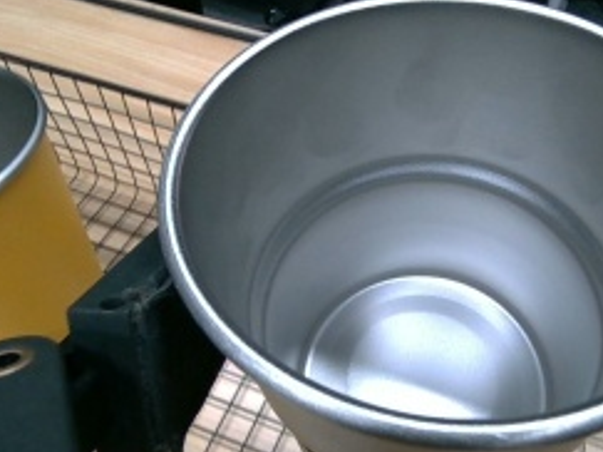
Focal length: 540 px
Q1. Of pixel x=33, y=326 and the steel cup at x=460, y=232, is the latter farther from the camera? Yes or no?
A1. no

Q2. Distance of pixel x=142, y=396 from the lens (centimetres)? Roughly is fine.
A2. 7

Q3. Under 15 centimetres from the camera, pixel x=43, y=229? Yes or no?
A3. no

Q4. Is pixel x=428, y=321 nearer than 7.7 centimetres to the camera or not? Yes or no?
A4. no

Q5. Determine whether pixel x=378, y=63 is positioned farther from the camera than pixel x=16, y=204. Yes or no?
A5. no

